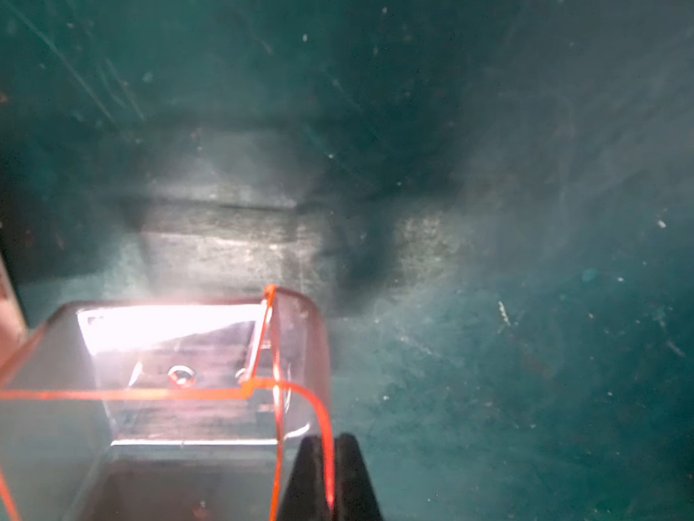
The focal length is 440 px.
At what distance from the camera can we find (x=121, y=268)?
11.2 cm

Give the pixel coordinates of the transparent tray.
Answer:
(155,364)

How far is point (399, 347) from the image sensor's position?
125 mm

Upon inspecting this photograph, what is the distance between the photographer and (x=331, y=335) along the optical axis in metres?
0.12

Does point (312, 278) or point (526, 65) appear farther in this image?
point (312, 278)

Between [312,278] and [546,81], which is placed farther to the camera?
[312,278]

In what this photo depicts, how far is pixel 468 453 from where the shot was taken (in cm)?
14.6

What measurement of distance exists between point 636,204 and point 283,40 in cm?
8.4

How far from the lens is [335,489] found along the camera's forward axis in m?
0.08

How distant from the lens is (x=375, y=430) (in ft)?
0.47

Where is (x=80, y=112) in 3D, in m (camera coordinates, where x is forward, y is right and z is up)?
(0.091, -0.059, 0.031)

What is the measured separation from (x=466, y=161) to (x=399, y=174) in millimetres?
14

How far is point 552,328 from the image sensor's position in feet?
0.40

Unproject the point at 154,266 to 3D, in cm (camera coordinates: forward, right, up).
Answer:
(11.1, -5.0, -0.1)

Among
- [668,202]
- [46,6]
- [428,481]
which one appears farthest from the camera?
[428,481]

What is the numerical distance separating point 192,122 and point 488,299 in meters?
0.08

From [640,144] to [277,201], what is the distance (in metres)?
0.08

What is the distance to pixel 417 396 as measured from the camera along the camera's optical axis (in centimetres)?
13.4
